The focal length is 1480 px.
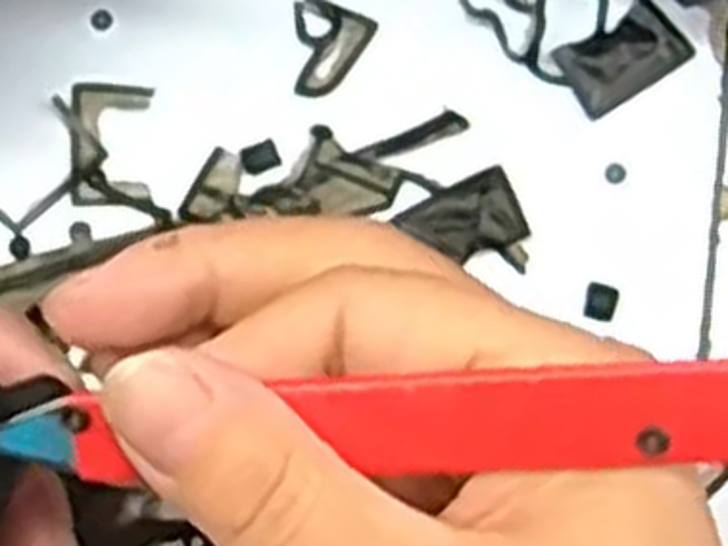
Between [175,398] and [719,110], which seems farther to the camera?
[719,110]

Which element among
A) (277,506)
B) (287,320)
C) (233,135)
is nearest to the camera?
(277,506)

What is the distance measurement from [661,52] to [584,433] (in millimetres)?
150

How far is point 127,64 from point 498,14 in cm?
8.3

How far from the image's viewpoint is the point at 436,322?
0.221 meters

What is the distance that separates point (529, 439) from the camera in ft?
0.693

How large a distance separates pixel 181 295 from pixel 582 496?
0.242 ft

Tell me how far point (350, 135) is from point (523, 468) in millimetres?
131

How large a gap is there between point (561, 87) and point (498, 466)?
14.0 centimetres

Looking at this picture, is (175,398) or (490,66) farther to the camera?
(490,66)

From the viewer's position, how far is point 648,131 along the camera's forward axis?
1.091ft

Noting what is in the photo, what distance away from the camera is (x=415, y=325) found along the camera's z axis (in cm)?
22.1

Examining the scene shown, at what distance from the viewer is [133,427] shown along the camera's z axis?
20.7 cm

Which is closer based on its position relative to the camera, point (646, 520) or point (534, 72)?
point (646, 520)

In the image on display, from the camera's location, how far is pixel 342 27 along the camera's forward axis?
0.334 m

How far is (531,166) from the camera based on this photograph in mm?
328

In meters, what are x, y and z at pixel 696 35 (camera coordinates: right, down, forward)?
(0.074, -0.053, 0.338)

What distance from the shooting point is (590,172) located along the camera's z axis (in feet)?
1.082

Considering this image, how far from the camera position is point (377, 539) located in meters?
0.202

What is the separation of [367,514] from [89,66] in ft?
0.527

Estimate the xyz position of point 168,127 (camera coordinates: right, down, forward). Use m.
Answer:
(-0.043, -0.032, 0.328)

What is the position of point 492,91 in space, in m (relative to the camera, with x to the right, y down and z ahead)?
(0.028, -0.040, 0.332)

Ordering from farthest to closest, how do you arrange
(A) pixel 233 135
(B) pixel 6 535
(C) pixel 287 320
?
1. (A) pixel 233 135
2. (B) pixel 6 535
3. (C) pixel 287 320
